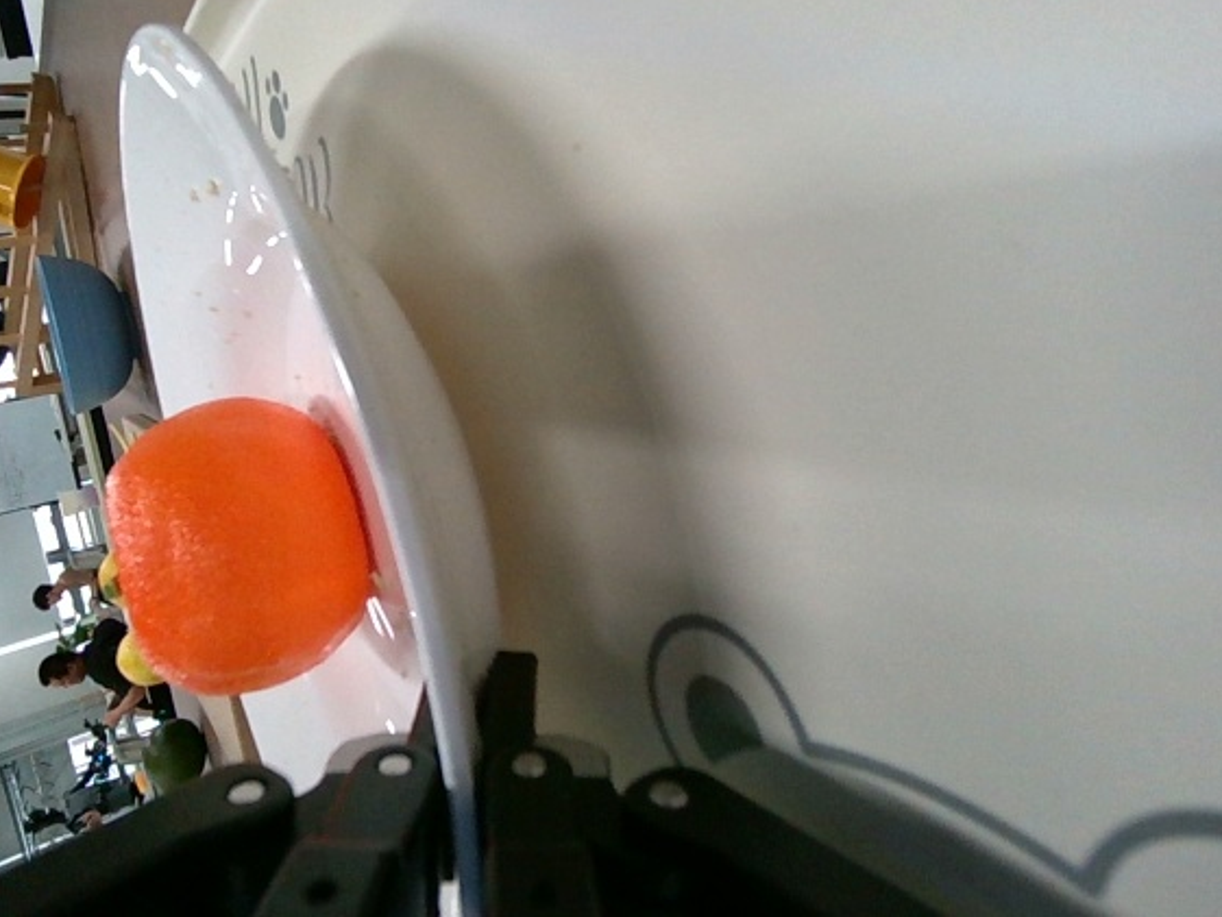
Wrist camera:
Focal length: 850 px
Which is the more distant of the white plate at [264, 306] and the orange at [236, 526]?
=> the white plate
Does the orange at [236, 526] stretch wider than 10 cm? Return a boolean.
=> false
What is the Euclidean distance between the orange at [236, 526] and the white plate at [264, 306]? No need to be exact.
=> 0.07 m
